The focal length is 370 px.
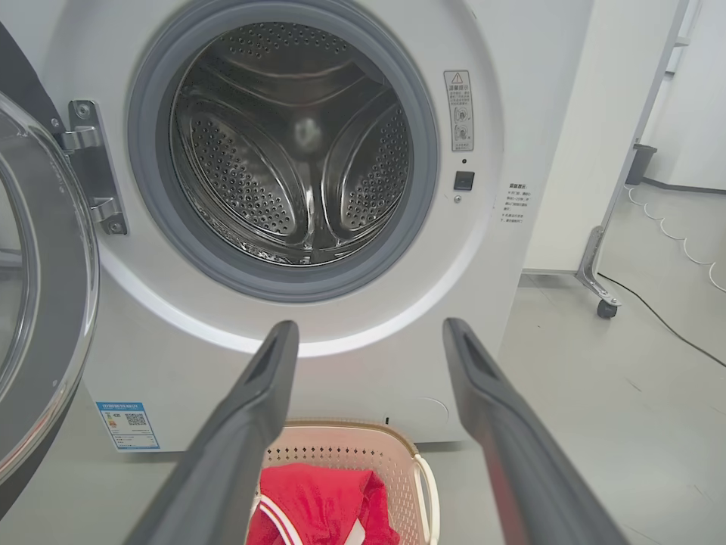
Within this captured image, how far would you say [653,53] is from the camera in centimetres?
96.6

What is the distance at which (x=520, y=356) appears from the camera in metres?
1.002

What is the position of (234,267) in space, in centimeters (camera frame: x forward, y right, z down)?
(47.0, -16.3, -0.5)

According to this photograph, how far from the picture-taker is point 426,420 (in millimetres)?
627

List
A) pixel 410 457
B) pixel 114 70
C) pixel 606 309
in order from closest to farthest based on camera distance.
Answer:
pixel 114 70 → pixel 410 457 → pixel 606 309

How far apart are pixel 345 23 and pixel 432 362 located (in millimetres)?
446

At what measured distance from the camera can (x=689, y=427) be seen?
2.547ft

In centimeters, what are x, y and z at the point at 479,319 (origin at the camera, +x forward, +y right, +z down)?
(51.3, 16.2, 6.7)

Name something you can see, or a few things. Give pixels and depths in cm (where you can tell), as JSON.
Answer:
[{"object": "steel drum", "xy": [300, 151], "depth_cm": 71.7}, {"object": "bright metal hinge", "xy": [96, 171], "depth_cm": 39.7}, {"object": "soft grey rubber ring", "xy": [153, 189]}]

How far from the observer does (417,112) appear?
396 mm

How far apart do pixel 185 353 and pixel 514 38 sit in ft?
1.759

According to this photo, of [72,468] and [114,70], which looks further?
[72,468]

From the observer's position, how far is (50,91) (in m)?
0.351

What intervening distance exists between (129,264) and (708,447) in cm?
111.7

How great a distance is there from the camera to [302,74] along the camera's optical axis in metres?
0.645

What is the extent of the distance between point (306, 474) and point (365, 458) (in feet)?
0.317

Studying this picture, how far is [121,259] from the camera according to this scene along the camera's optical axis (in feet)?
1.451

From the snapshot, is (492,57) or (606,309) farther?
(606,309)
